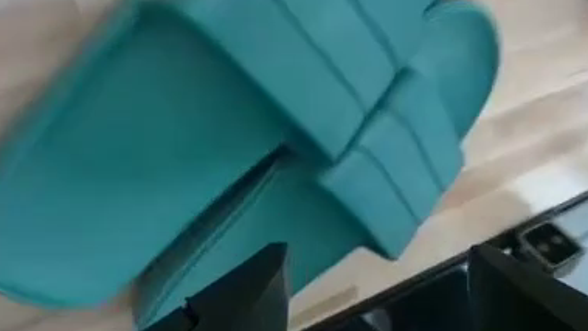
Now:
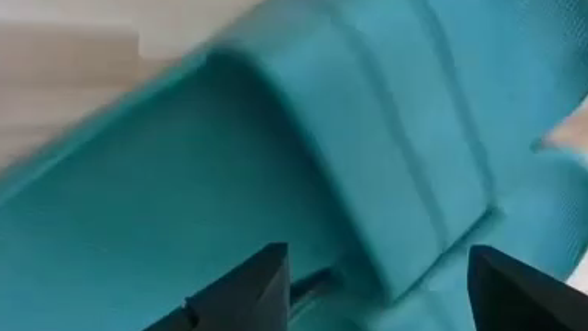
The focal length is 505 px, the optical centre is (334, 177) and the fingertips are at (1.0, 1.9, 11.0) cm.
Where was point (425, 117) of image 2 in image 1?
[324, 17]
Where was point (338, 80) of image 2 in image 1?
[246, 6]
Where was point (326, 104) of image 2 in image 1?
[243, 33]
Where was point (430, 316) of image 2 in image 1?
[368, 163]
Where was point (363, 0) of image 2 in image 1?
out of view
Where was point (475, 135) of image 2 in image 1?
[369, 19]
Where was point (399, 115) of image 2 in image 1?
[300, 22]
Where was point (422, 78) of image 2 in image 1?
out of view
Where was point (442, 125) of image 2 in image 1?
[341, 19]
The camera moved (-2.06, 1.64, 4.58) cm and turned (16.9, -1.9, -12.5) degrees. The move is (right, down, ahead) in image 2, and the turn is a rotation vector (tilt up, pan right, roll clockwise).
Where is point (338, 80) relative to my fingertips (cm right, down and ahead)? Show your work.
Match in image 1: (246, 6)
Lens distortion: small
With the camera's turn undone = (246, 6) rotated by (-16.9, 1.9, 12.5) degrees = (289, 148)
Disparity in y = 148 - 80 = 68 px
Pixels from centre = 148 - 177 = -29 px
Depth = (focal length * move down - pixels from centre * move ahead) / disparity = (505 * 1.64 - (-29) * 4.58) / 68 = (828.2 - (-132.82)) / 68 = 961.02 / 68 = 14.1 cm
Right of the camera = (x - centre x) * depth / focal length = (338 - 334) * 14.1 / 505 = 0.1 cm
Down from the camera = (y - centre y) * depth / focal length = (80 - 177) * 14.1 / 505 = -2.7 cm
Offset = (right, down, depth) - fingertips = (0.1, -2.7, 14.1) - (1.0, 1.9, 11.0) = (-0.9, -4.6, 3.1) cm
Between the fingers? no
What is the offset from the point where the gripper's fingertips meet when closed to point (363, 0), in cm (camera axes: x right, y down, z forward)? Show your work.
Match in image 1: out of view, so can't triangulate
Depth by eye: about 14.4 cm
Right of the camera = (x - centre x) * depth / focal length = (363 - 334) * 14.4 / 505 = 0.8 cm
Down from the camera = (y - centre y) * depth / focal length = (0 - 177) * 14.4 / 505 = -5.0 cm
Offset = (right, down, depth) - fingertips = (0.8, -5.0, 14.4) - (1.0, 1.9, 11.0) = (-0.2, -6.9, 3.4) cm
Between the fingers? no
